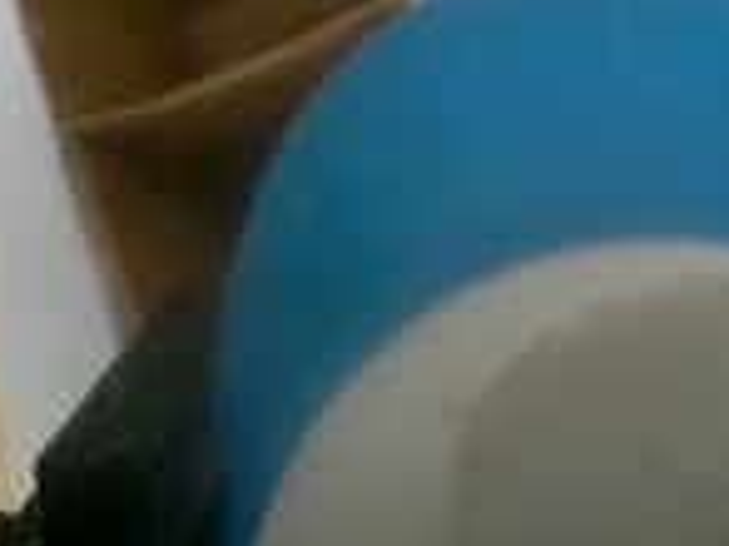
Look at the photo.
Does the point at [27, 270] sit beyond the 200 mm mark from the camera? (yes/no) Yes
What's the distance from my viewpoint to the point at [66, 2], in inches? 12.6 in
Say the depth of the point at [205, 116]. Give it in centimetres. 31.3 cm
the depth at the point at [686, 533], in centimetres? 5.5 cm
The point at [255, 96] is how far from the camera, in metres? 0.311 m
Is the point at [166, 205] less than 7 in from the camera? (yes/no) No
